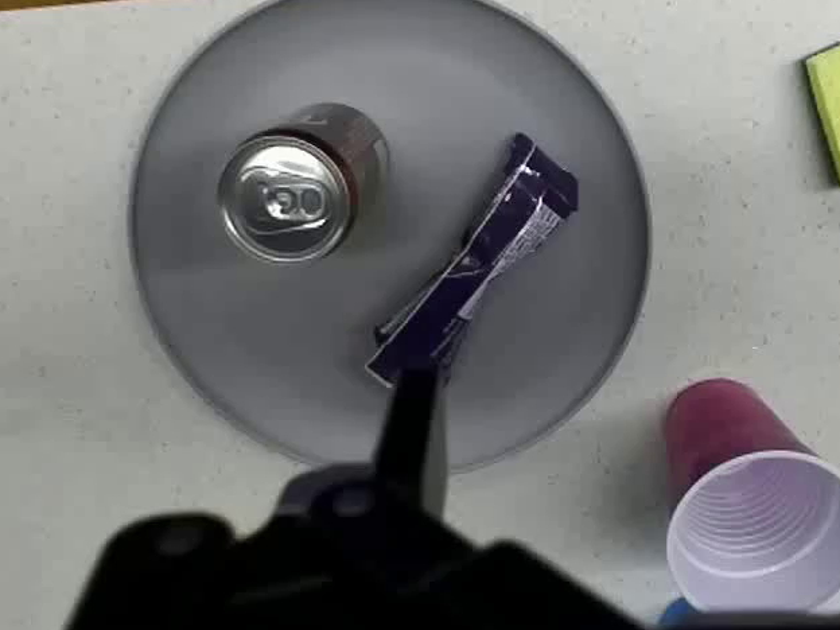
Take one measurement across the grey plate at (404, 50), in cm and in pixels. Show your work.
True size ≈ 26.3 cm
Edges: (131, 211), (650, 234)
Size in the image = √((650 − 131)² + (234 − 211)²) = 520 px
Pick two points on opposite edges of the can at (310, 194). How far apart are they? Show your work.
True size ≈ 5.4 cm
Edges: (273, 127), (338, 244)
Size in the image = √((338 − 273)² + (244 − 127)²) = 134 px
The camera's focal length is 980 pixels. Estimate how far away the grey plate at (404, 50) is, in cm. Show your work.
Depth = focal length × true size / size in the image = 980 × 26.3 / 520 = 49.6 cm
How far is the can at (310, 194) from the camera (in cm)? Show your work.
Depth = focal length × true size / size in the image = 980 × 5.4 / 134 = 39.5 cm
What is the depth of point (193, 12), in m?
0.48
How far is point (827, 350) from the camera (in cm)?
54.0
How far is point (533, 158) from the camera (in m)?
0.49
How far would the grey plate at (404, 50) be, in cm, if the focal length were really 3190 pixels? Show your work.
Depth = focal length × true size / size in the image = 3190 × 26.3 / 520 = 161.3 cm
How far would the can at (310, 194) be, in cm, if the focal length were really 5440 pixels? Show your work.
Depth = focal length × true size / size in the image = 5440 × 5.4 / 134 = 219.2 cm
